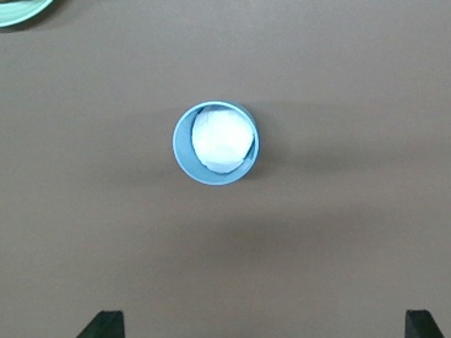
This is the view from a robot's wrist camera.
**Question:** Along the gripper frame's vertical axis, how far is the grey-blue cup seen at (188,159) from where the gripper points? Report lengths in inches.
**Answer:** Just 0.5 inches up.

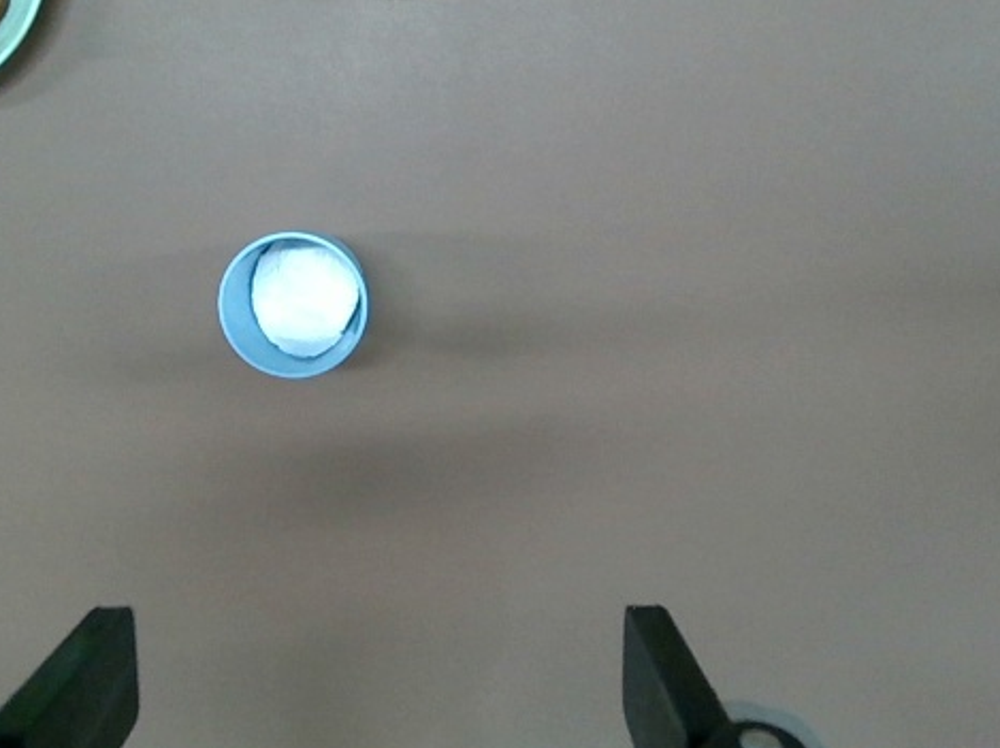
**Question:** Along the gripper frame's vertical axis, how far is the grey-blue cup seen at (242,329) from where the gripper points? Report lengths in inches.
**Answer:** Just 0.8 inches up.

